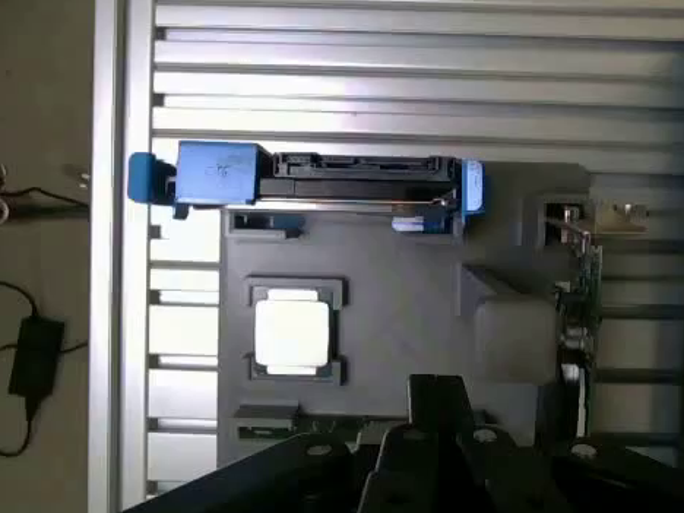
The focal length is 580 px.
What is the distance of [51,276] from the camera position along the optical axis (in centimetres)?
127.9

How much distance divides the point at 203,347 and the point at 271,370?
0.051 meters

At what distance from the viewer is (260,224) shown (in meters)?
0.313

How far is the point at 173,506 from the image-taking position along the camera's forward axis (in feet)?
0.292

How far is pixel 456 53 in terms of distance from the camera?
13.25 inches

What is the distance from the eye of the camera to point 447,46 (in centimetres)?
33.7

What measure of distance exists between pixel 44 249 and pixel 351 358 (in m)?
1.131

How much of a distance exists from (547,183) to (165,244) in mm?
234

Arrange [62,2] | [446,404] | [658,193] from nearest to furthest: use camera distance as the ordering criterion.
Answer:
[446,404] → [658,193] → [62,2]

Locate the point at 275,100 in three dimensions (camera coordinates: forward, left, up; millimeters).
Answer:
(350, 40, 95)

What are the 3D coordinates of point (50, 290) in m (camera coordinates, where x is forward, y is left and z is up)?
(1.282, 0.620, -0.071)

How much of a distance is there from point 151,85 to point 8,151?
3.704 ft

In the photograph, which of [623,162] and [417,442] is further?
[623,162]

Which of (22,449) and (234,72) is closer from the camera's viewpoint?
(234,72)

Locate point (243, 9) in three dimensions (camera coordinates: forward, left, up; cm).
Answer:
(34.8, 6.0, 15.0)

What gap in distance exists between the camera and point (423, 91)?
1.117 feet

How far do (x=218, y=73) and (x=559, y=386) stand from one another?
0.861 ft

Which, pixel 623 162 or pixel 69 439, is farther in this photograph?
pixel 69 439

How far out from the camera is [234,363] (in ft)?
1.163

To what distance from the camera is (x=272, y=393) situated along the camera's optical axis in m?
0.352

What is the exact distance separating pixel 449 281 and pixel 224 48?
7.72 inches

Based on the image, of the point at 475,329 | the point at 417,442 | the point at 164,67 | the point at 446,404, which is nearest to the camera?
the point at 417,442

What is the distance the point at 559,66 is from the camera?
1.080ft
